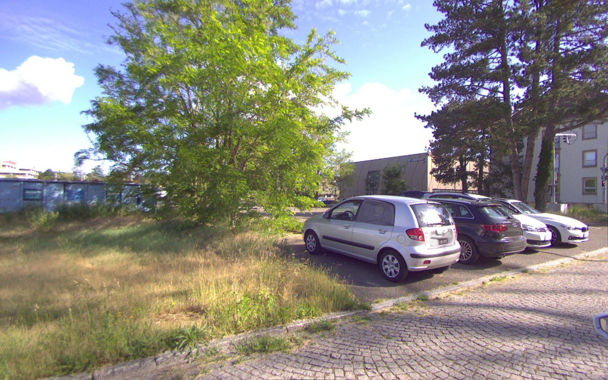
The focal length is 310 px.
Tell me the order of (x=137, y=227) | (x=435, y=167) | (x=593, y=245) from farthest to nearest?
(x=435, y=167) → (x=593, y=245) → (x=137, y=227)

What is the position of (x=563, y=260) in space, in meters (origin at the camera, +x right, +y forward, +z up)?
(6.56, 7.95, -1.67)

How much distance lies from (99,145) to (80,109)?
3572 millimetres

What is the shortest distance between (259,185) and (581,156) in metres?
49.9

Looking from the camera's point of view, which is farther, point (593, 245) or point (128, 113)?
point (593, 245)

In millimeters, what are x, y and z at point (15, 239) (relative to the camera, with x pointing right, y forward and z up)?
(-7875, 8457, -1228)

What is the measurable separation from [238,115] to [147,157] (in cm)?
696

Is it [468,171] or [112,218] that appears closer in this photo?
[112,218]

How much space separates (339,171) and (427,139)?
66.8ft

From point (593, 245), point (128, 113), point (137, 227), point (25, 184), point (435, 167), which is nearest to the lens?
point (128, 113)

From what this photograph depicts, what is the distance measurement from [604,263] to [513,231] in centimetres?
231

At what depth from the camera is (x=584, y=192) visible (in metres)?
41.2

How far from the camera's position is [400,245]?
17.9 ft

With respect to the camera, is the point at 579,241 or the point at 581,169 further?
the point at 581,169

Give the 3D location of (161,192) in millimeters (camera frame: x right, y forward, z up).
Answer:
(-4901, 10577, -5)

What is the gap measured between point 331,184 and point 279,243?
44998mm

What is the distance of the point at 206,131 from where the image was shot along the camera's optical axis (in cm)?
883

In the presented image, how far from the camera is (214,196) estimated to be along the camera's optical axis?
7279mm

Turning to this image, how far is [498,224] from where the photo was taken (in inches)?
274

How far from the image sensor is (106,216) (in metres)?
11.4

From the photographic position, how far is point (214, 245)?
791 centimetres

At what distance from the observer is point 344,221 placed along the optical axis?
673 cm

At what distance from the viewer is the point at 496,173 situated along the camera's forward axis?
44.1 meters
